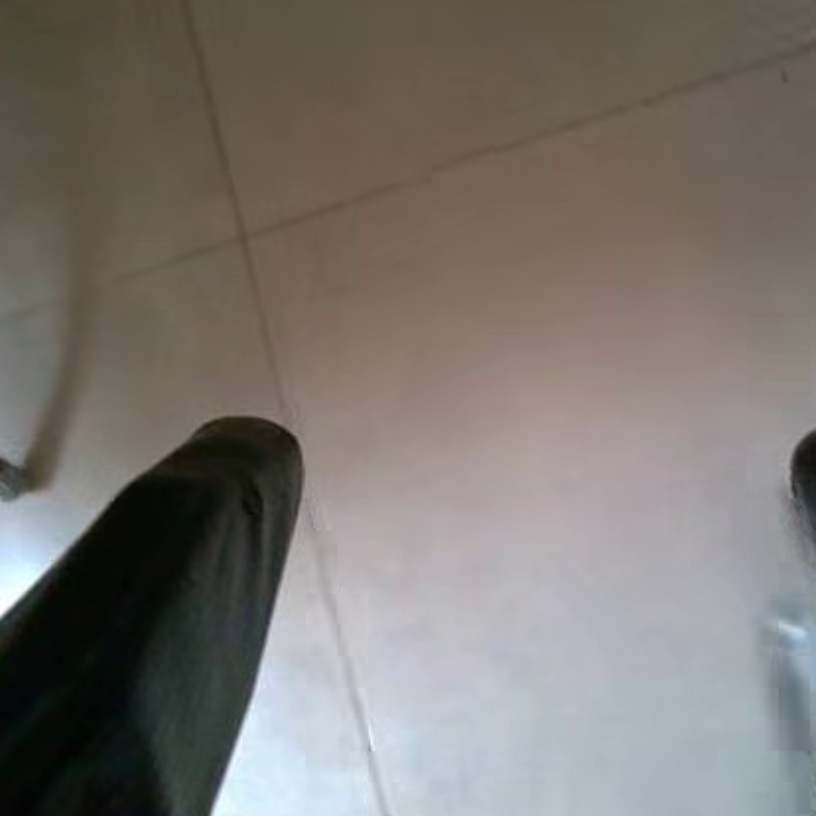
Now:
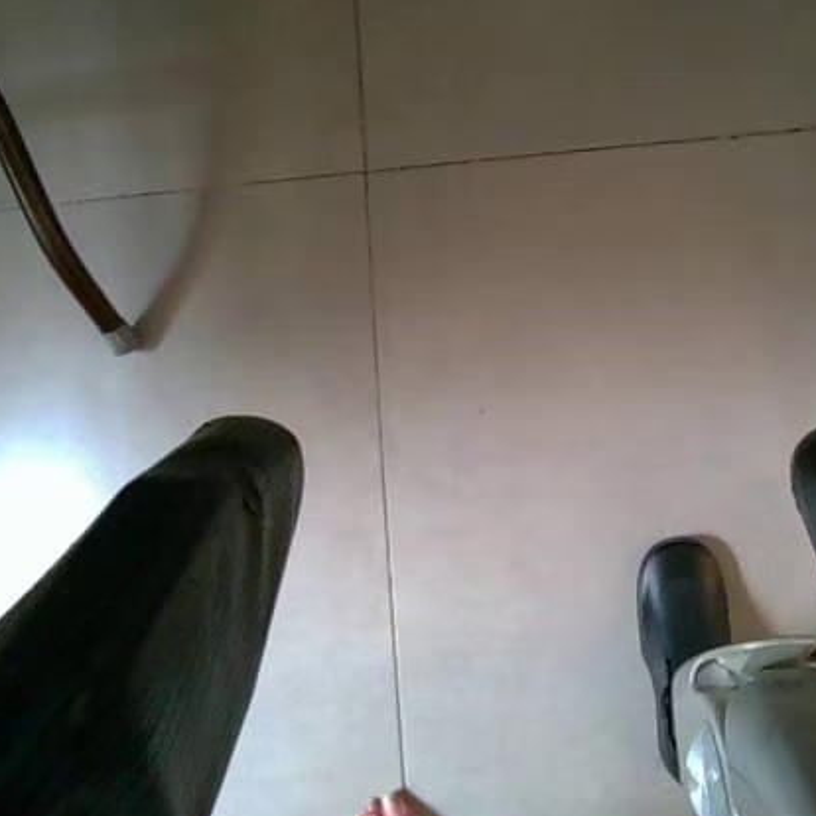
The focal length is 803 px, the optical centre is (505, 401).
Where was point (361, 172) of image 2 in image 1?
[239, 238]
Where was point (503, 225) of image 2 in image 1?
[405, 261]
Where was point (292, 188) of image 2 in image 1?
[166, 273]
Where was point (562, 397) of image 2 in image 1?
[514, 444]
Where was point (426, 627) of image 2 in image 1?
[412, 752]
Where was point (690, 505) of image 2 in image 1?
[694, 542]
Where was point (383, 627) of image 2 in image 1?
[362, 762]
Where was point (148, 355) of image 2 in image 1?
[43, 495]
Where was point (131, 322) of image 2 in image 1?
[17, 462]
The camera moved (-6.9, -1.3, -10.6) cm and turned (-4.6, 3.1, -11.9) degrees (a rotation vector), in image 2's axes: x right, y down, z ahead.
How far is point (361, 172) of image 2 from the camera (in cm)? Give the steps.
Same point in image 1: (239, 238)
Lens distortion: small
Corrected for the turn = (239, 238) rotated by (4.6, -3.1, 11.9) degrees = (232, 108)
Disparity in x = 232 - 361 = -129 px
Pixels from centre = 232 - 505 = -273 px
Depth = (focal length × move right - pixels from centre × move ahead) / disparity = (803 × (-6.9) - (-273) × (-10.6)) / (-129) = (-5540.7 - 2893.8) / (-129) = -8434.5 / (-129) = 65.4 cm
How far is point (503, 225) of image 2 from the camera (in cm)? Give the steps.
Same point in image 1: (405, 261)
Lens distortion: small
Corrected for the turn = (405, 261) rotated by (4.6, -3.1, 11.9) degrees = (397, 170)
Disparity in x = 397 - 503 = -106 px
Pixels from centre = 397 - 505 = -108 px
Depth = (focal length × move right - pixels from centre × move ahead) / disparity = (803 × (-6.9) - (-108) × (-10.6)) / (-106) = (-5540.7 - 1144.8) / (-106) = -6685.5 / (-106) = 63.1 cm
